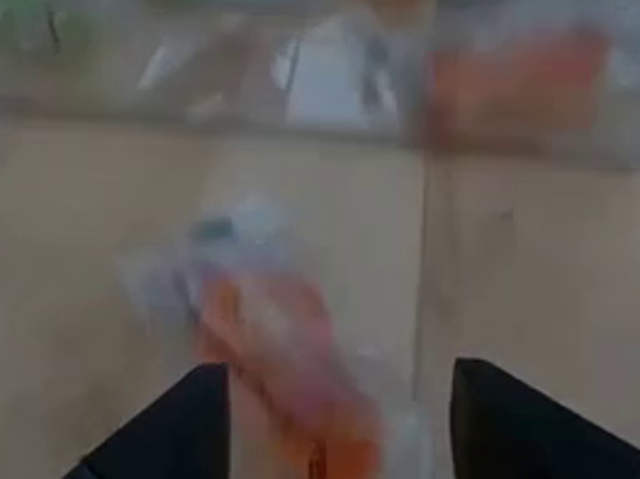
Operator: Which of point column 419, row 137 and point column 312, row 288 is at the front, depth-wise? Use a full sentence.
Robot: Measured from the camera, the closer of point column 419, row 137 and point column 312, row 288 is point column 312, row 288.
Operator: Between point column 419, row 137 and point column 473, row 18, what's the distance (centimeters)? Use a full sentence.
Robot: As the crow flies, point column 419, row 137 to point column 473, row 18 is 4.5cm.
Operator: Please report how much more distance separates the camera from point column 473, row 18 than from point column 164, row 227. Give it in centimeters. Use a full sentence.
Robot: Measured from the camera, point column 473, row 18 sits behind point column 164, row 227 by 5.0cm.
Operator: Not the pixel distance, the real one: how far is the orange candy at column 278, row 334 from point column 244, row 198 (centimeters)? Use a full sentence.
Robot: The straight-line distance between the orange candy at column 278, row 334 and point column 244, row 198 is 3.9cm.
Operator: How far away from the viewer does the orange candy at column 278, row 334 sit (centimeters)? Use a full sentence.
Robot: The scene depth at the orange candy at column 278, row 334 is 14.0cm.
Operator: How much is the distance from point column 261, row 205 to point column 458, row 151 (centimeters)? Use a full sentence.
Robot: The segment joining point column 261, row 205 and point column 458, row 151 has a length of 4.9cm.
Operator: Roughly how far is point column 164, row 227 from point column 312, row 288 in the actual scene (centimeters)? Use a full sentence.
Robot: A string stretched from point column 164, row 227 to point column 312, row 288 would measure 3.4cm.
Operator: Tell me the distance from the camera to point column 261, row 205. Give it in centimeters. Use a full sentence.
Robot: Point column 261, row 205 sits 16.7cm from the camera.
